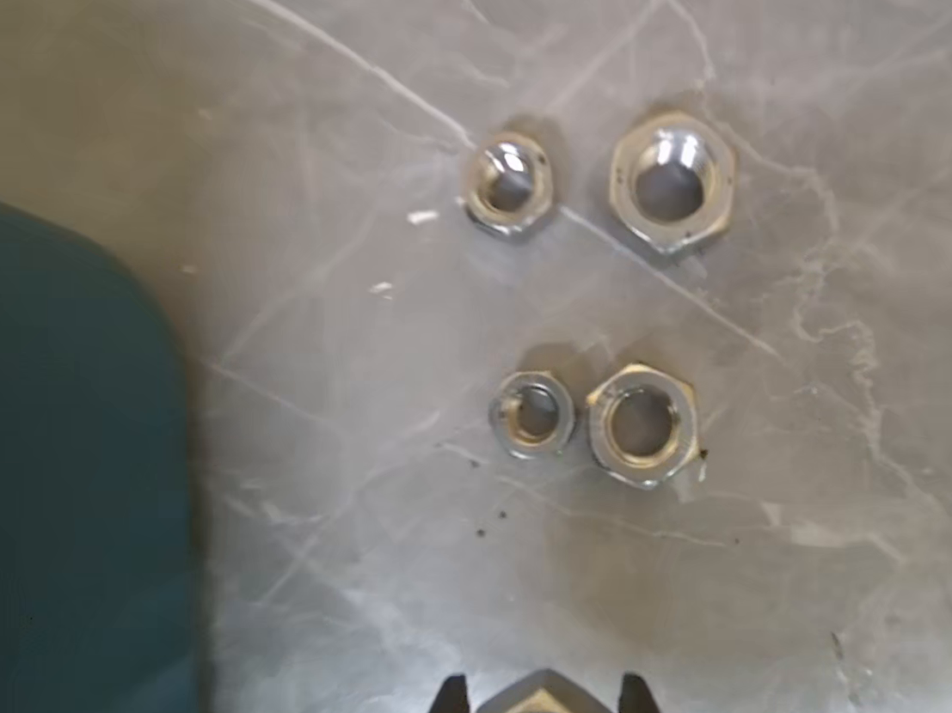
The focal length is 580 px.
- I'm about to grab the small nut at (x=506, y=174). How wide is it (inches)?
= 0.8
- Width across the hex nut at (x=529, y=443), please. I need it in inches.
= 0.7
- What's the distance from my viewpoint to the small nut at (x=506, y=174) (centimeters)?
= 12.4
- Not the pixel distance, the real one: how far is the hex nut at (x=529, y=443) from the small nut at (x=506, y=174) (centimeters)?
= 5.4
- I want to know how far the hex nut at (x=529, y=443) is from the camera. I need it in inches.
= 4.7
